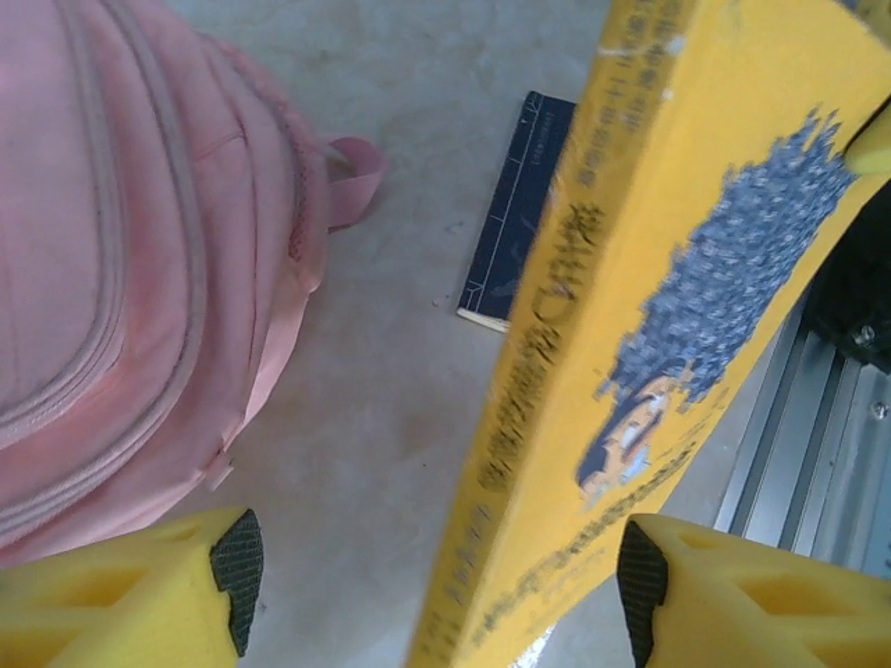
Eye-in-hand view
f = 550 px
Should an alarm that triggers when the dark blue book is right of the gripper in the camera view stay silent?
a: yes
b: no
b: no
Would a rightward sideways sweep of the gripper, in the camera's view, be the direction that could clip the dark blue book?
a: no
b: yes
b: yes
